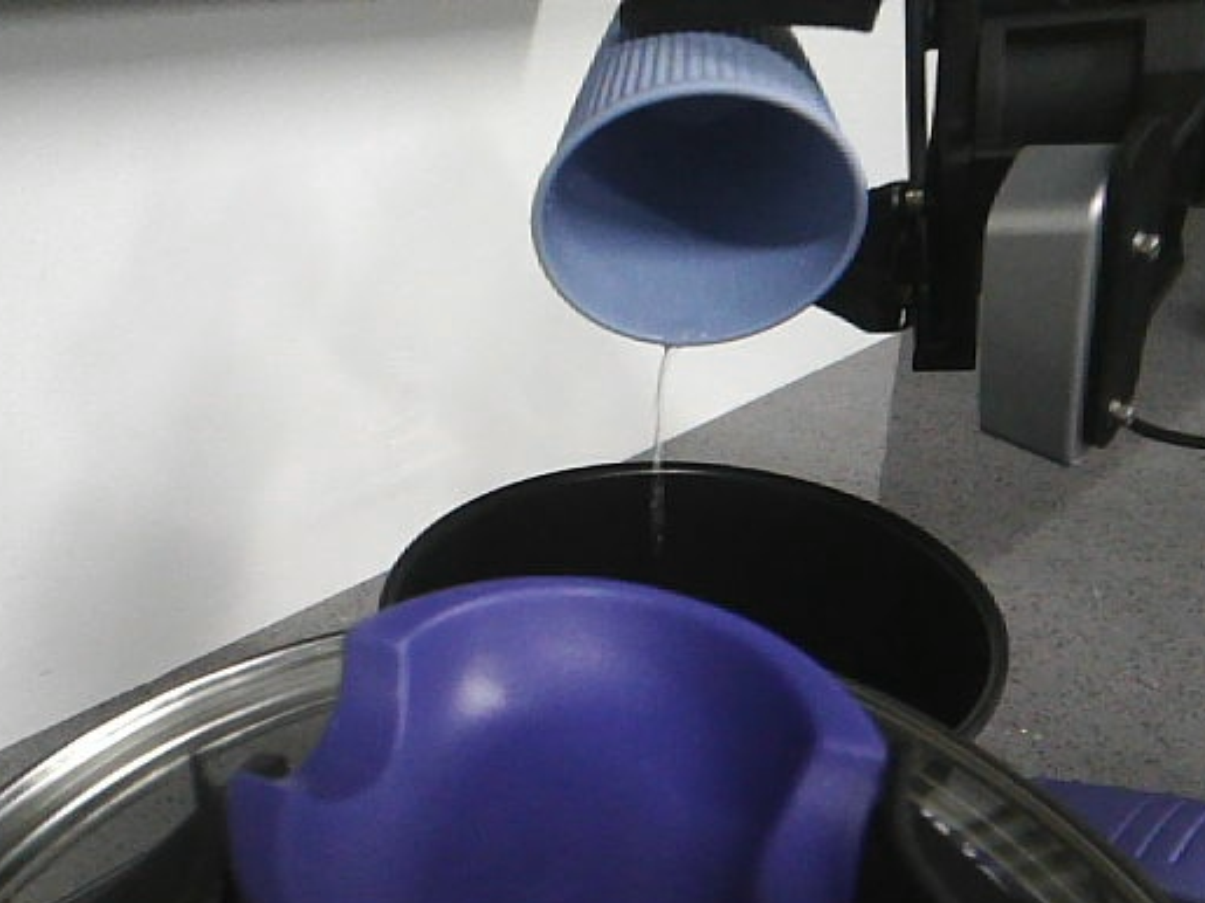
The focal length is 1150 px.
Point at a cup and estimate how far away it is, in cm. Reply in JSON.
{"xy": [700, 171], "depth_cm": 33.9}
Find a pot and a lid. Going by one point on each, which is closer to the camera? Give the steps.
Pot: at (752, 562), depth ≈ 41.0 cm
Lid: at (565, 843), depth ≈ 10.6 cm
Compare the depths: 10.6 < 41.0
Closer: lid
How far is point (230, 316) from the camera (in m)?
0.476
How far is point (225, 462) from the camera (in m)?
0.501
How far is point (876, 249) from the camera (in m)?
0.328
